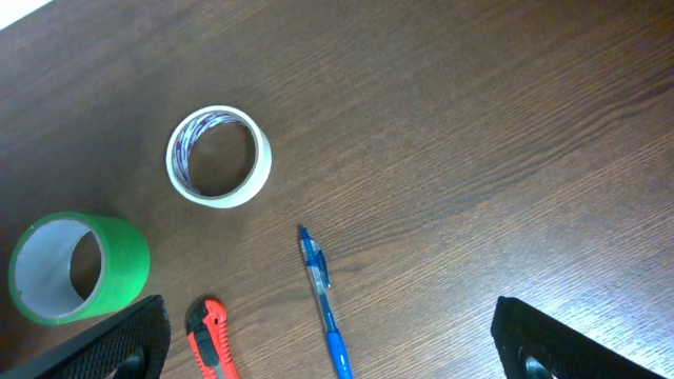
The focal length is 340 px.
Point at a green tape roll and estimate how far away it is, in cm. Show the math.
Position in the image: (47, 300)
Edges: (65, 212), (89, 315)
Apparent size = √((89 − 65)² + (315 − 212)²) = 106 px
Physical size ≈ 8.6 cm
Distance from the camera = focal length × physical size / apparent size = 340 × 8.6 / 106 = 27.6 cm
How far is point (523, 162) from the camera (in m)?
0.292
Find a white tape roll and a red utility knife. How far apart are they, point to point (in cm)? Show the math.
White tape roll: pixel (216, 115), depth ≈ 31.4 cm
Red utility knife: pixel (206, 322), depth ≈ 28.9 cm
Gap in the image plane ≈ 18.2 cm
Depth gap = 31.4 − 28.9 = 2.5 cm
Distance = √(gap in the image plane² + depth gap²) = √(18.2² + 2.5²) = 18.4 cm
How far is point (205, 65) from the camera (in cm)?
34.6
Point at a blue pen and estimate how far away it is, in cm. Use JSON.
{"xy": [314, 258], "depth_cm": 29.2}
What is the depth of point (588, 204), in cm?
28.0
